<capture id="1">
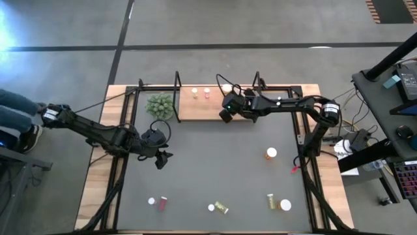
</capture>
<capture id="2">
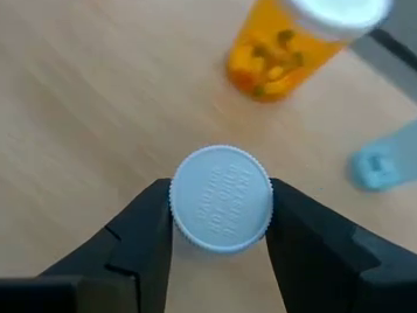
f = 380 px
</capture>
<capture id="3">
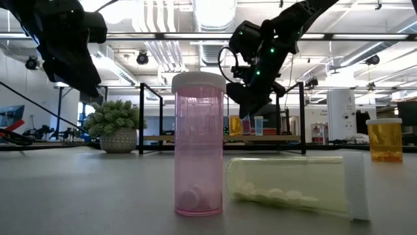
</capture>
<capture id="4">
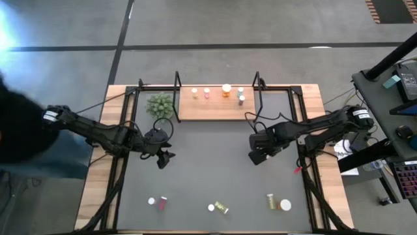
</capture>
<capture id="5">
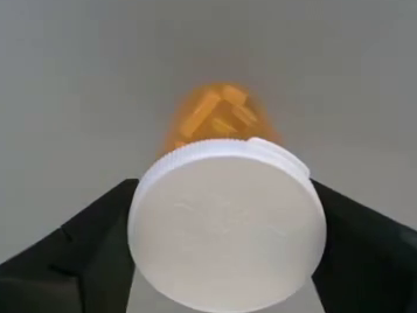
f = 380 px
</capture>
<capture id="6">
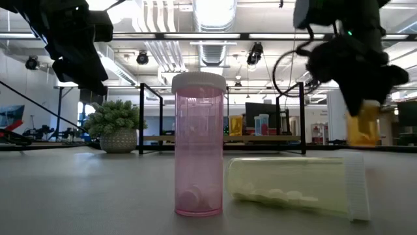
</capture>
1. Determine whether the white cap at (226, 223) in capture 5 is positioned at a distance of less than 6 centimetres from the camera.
nope
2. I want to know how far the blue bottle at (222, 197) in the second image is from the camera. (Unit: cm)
~9.5 centimetres
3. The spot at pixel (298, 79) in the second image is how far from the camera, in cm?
~17.0 centimetres
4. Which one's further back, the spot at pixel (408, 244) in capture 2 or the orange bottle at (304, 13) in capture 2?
the spot at pixel (408, 244) in capture 2
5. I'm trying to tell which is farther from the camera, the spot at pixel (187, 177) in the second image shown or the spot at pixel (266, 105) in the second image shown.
the spot at pixel (266, 105) in the second image shown
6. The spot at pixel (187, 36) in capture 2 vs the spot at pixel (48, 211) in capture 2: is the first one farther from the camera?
yep
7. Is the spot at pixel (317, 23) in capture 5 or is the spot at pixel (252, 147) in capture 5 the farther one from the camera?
the spot at pixel (317, 23) in capture 5
